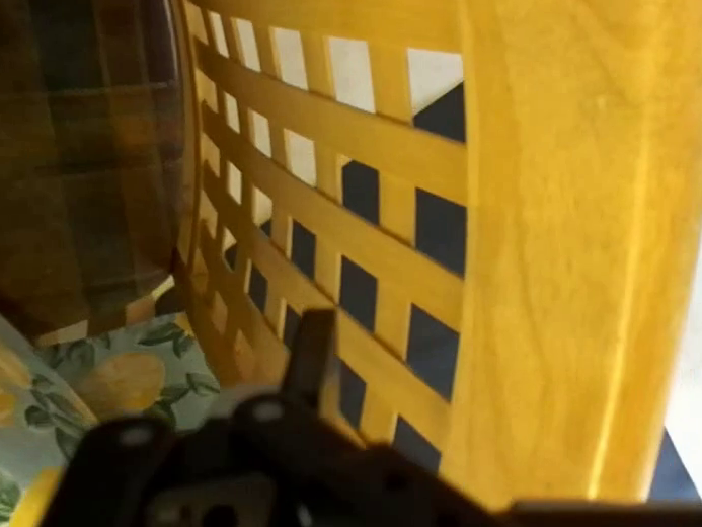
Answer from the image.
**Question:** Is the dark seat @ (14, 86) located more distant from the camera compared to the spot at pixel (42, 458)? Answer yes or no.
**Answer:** yes

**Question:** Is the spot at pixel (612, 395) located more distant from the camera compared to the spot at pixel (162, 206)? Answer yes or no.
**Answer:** no

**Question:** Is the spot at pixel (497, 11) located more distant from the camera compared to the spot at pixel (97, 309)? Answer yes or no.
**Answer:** no

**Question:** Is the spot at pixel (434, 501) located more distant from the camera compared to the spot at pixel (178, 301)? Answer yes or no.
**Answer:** no

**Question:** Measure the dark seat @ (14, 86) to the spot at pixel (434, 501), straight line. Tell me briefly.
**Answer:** Approximately 24.4 in.

